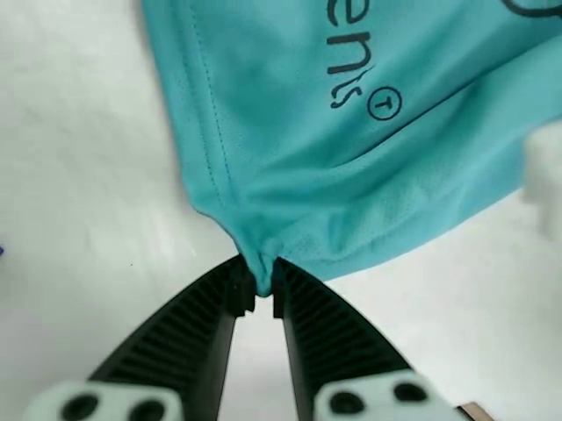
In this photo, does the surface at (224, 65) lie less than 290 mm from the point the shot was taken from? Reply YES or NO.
YES

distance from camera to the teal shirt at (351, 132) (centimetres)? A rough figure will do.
roughly 15 cm

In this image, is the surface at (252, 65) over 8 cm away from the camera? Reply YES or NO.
YES

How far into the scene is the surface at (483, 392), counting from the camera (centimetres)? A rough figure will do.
roughly 21 cm

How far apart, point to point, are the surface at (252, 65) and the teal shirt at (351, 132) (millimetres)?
roughly 43 mm

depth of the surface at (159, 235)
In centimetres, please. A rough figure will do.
roughly 17 cm

